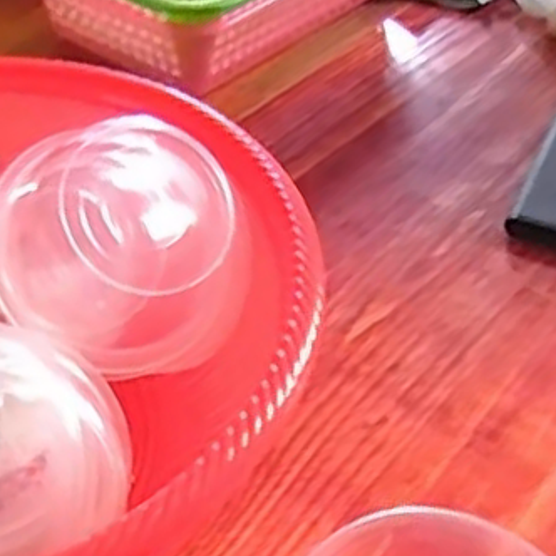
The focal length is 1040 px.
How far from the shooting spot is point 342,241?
65.7 cm

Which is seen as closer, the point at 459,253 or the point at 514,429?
the point at 514,429

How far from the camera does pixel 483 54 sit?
84.9 cm

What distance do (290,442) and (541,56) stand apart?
18.09 inches

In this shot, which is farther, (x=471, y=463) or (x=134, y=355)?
(x=471, y=463)

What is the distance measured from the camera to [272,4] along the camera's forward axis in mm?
766

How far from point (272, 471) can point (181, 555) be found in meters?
0.064

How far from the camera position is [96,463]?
43.7 centimetres

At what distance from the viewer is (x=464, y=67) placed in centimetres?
83.3

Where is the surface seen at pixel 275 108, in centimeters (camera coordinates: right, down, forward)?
(-0.2, -12.6, 77.0)

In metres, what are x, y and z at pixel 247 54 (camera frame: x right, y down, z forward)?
(-0.023, -0.171, 0.788)

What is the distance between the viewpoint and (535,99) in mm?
796

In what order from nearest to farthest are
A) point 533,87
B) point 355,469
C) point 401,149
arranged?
point 355,469 → point 401,149 → point 533,87

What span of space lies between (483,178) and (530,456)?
0.237 m

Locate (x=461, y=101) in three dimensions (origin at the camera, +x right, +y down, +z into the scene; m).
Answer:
(0.139, -0.135, 0.795)

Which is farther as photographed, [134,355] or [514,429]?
[514,429]

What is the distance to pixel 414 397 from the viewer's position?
564 millimetres

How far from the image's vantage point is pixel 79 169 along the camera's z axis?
48.4 cm

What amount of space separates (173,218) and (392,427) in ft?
0.509

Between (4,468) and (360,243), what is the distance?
0.307 meters

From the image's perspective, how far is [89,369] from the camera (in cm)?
46.5

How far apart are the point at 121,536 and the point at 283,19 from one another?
53.6cm

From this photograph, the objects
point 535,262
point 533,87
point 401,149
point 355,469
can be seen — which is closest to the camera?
point 355,469
